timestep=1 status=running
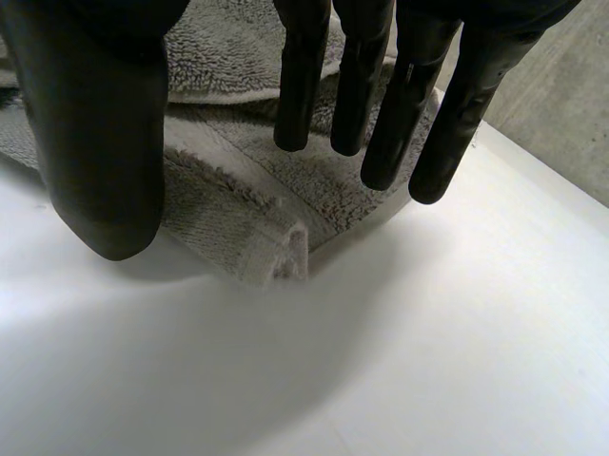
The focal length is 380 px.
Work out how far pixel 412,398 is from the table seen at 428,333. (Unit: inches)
About 1.2 in
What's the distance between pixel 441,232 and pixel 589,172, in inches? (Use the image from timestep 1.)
About 16.7 in
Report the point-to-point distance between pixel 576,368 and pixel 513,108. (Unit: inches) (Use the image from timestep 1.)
About 18.7 in
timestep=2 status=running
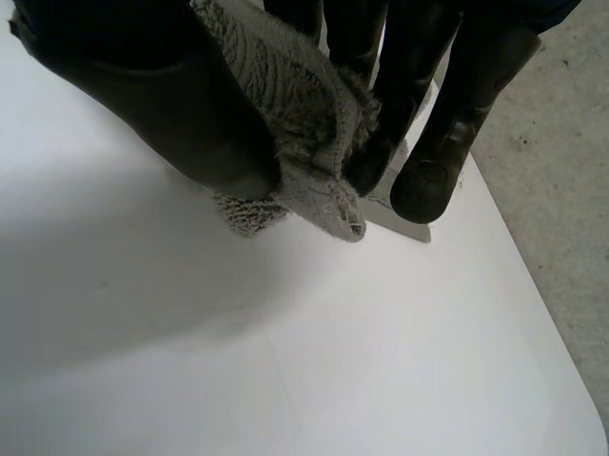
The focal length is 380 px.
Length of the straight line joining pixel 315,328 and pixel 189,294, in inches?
About 3.1 in
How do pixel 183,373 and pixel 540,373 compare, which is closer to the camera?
Pixel 183,373
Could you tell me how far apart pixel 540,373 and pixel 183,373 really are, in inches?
About 17.7 in
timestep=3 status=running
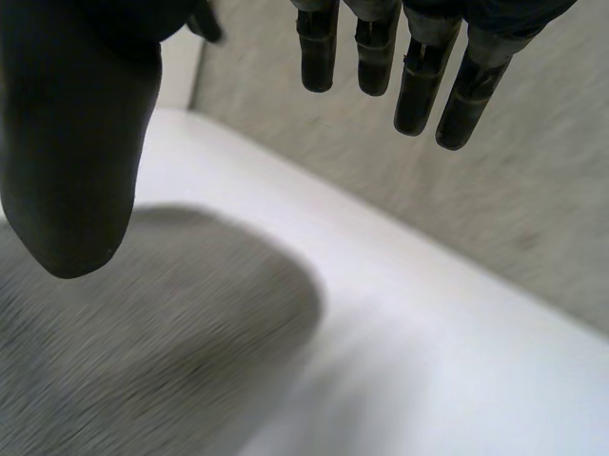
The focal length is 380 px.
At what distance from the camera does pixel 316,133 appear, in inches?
About 28.7 in
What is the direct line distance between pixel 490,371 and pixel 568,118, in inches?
About 14.3 in
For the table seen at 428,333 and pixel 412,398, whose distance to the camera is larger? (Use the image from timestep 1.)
The table seen at 428,333
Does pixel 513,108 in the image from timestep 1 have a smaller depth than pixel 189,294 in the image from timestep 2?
No
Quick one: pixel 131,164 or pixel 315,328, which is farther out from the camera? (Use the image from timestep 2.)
Pixel 315,328
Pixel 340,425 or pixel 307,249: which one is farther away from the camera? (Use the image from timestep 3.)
Pixel 307,249
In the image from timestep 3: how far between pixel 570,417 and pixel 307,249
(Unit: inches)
About 11.8 in
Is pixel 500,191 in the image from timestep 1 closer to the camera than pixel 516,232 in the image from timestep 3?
Yes
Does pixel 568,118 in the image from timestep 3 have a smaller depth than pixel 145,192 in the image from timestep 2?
No
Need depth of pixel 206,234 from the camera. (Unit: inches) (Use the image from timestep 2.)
About 7.2 in
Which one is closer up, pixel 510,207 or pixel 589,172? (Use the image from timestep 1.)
Pixel 510,207
